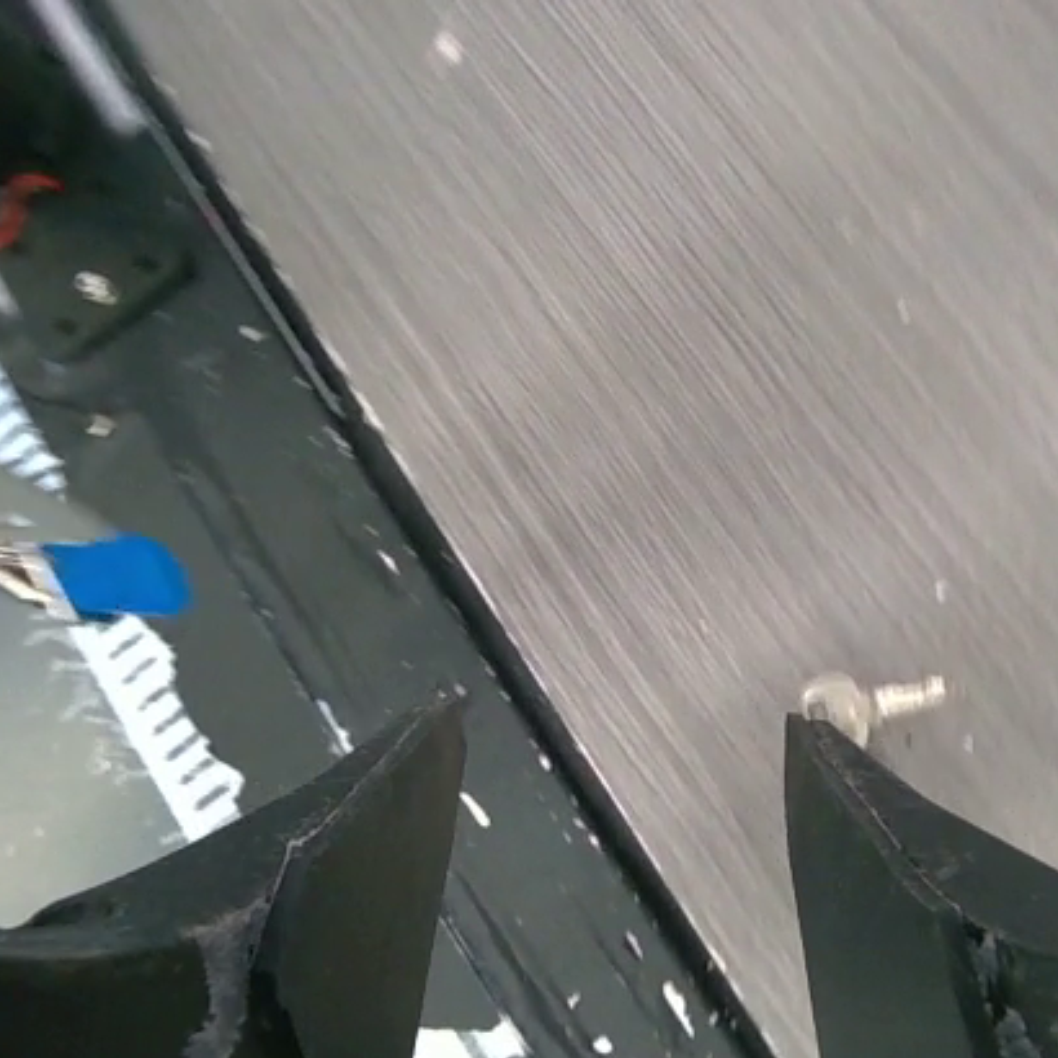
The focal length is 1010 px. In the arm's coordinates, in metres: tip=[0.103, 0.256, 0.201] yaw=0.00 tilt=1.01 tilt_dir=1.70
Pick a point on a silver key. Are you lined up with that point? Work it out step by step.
Silver key: at (834, 698)
Where the gripper would land if it went straight down: (742, 743)
Error right in the image ≈ 0.030 m
Error up in the image ≈ 0.015 m
Image right, in the arm's axes = (cos(yaw), sin(yaw)) = (cos(0.00), sin(0.00)) = (1.000, 0.000)
Image up, in the arm's axes = (-sin(yaw), cos(yaw)) = (0.000, 1.000)
Move = error right × image right + error up × image up = 0.030 × (1.000, 0.000) + 0.015 × (0.000, 1.000) = (0.030, 0.015) m
New position = tip + move = (0.103, 0.256) + (0.030, 0.015) = (0.133, 0.271) m
Distance to move = √(0.030² + 0.015²) = 0.034 m
Lined up (within 0.02 m)? 0.034 ≥ 0.02, so no
